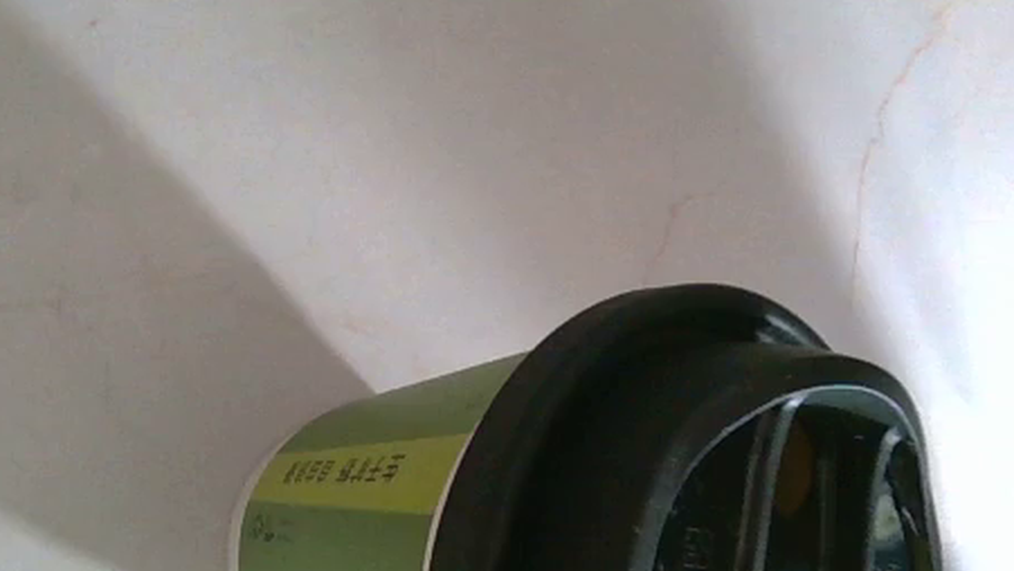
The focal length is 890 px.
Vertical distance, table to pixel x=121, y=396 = 0.0 cm.
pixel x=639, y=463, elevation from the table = 12.0 cm.
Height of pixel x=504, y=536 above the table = 10.9 cm.
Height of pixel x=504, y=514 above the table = 10.9 cm.
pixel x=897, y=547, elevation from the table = 12.2 cm.
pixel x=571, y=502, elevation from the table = 11.4 cm.
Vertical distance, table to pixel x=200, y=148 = 0.0 cm.
